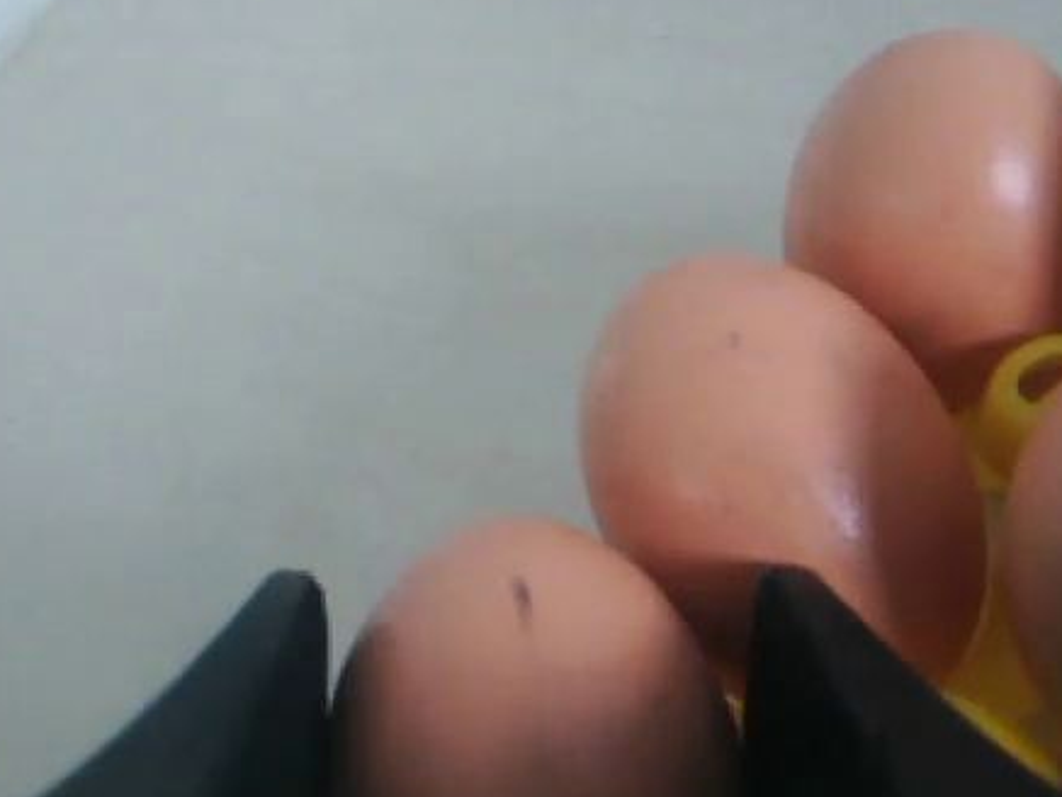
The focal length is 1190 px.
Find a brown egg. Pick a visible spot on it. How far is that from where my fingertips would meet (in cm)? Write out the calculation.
Where the fingertips would meet: at (542, 656), depth ≈ 12.0 cm
Brown egg: at (531, 781), depth ≈ 9.8 cm
Forward = object depth - fingertip depth = 9.8 - 12.0 = -2.2 cm
Right of the fingertips ≈ -0.1 cm
Down from the fingertips ≈ 0.4 cm
Distance = sqrt(forward^2 + right^2 + down^2) = sqrt((-2.2)^2 + (-0.1)^2 + 0.4^2) = 2.2 cm
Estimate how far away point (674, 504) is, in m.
0.124
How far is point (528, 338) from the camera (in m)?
0.268
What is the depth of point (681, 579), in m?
0.123
